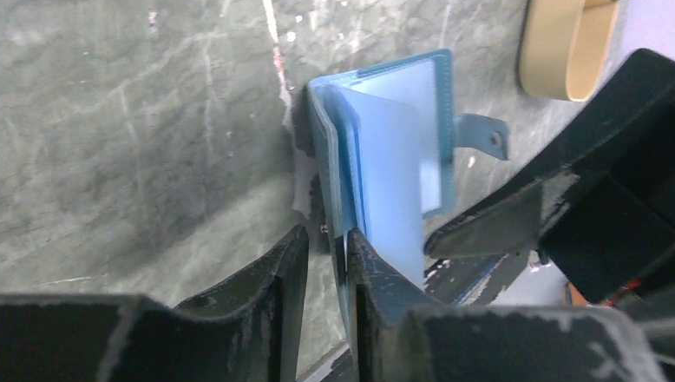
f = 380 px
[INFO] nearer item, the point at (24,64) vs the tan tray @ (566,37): The point at (24,64)
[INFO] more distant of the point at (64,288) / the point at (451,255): The point at (451,255)
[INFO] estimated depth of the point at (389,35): 21 cm
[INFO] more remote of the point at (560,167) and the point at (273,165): The point at (273,165)
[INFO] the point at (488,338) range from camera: 3 cm
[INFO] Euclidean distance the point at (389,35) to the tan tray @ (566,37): 17 cm
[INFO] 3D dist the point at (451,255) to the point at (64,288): 15 cm
